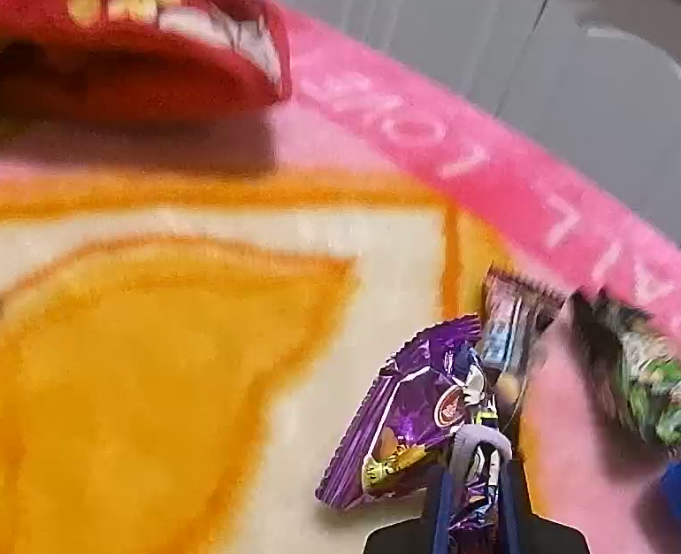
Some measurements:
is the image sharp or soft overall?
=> Soft, with some blur
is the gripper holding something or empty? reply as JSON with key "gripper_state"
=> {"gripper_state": "holding something"}
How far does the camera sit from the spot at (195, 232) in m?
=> The camera is 0.211 metres from the spot at (195, 232).
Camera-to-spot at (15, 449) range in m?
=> It's about 0.133 metres away.
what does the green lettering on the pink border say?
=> The lettering on the pink border is white or pale pink, not green, and the readable part includes "ALL" and "LOVE".
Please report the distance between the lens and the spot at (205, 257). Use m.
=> Its depth is about 0.202 metres.
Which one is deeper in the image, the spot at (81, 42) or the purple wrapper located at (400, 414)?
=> I'd go with the spot at (81, 42).
